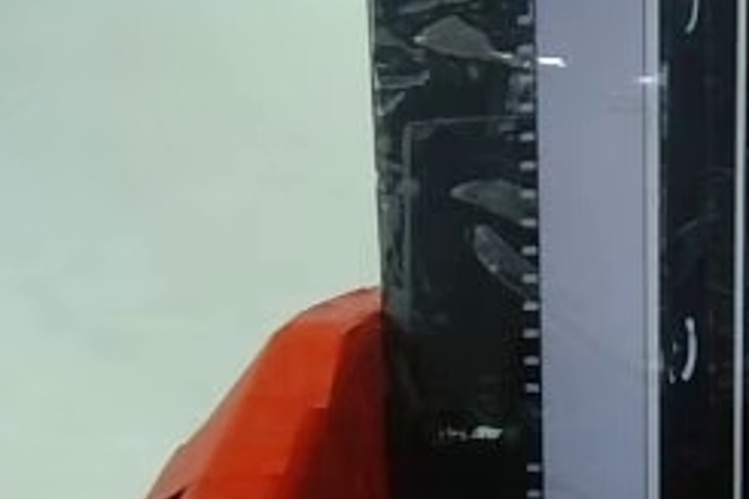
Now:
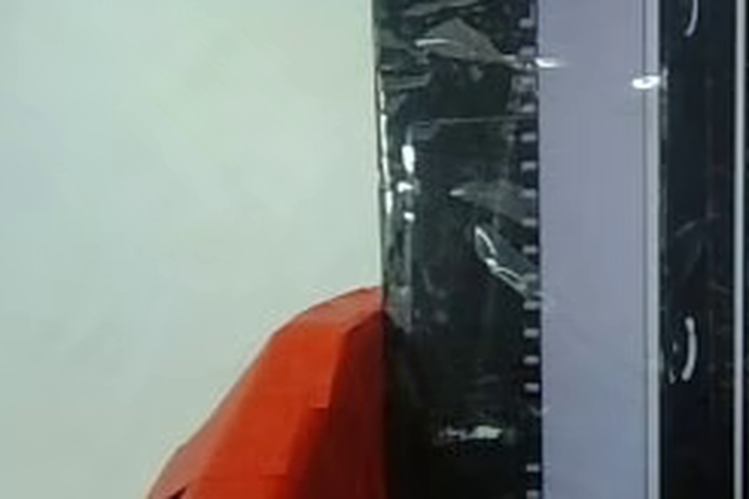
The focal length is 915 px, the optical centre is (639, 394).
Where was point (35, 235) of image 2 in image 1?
out of view
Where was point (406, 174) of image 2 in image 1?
moved
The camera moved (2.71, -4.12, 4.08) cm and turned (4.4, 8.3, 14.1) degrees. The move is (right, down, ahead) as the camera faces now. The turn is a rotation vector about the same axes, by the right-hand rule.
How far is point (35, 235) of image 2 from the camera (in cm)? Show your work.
Same point in image 1: out of view, so can't triangulate
Depth: about 14.2 cm
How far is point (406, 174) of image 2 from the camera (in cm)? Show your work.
Same point in image 1: it moved, so can't triangulate
Depth: about 10.8 cm
